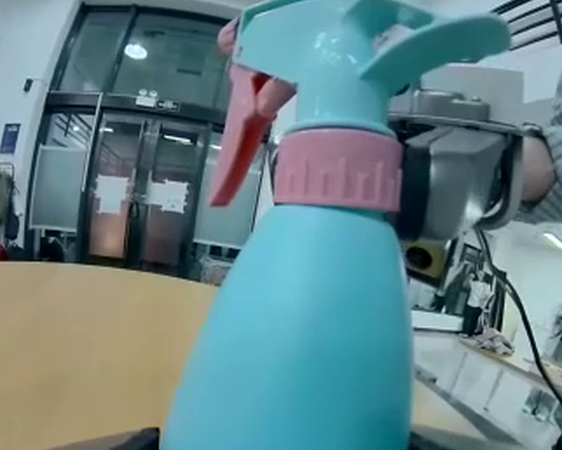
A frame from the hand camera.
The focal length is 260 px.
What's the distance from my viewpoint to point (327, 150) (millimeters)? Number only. 71
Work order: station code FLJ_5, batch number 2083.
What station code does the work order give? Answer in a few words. FLJ_5
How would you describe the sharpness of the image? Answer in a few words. Slightly soft and blurry
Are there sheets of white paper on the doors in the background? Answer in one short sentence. Yes, there are white sheets on the doors.
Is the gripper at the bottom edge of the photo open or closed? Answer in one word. Open
